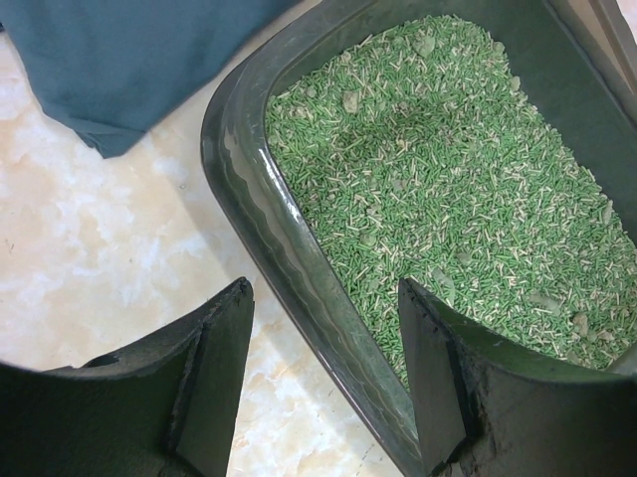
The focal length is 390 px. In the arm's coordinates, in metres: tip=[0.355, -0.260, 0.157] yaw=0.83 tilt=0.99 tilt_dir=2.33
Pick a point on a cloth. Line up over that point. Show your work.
Cloth: pixel (129, 60)
Where the gripper would land: (318, 287)
Gap right in the picture ~ -0.121 m
Gap up in the picture ~ 0.148 m
Picture right, in the arm's axes = (cos(yaw), sin(yaw)) = (cos(0.83), sin(0.83)) = (0.675, 0.738)
Picture up, in the arm's axes = (-sin(yaw), cos(yaw)) = (-0.738, 0.675)
Move = gap right * picture right + gap up * picture up = -0.121 * (0.675, 0.738) + 0.148 * (-0.738, 0.675) = (-0.191, 0.011) m
Goal = tip + move = (0.355, -0.260) + (-0.191, 0.011) = (0.164, -0.249) m
Length of the move = sqrt((-0.191)**2 + 0.011**2) = 0.191 m
Lined up before the move (within 0.02 m)? 0.191 >= 0.02, so no
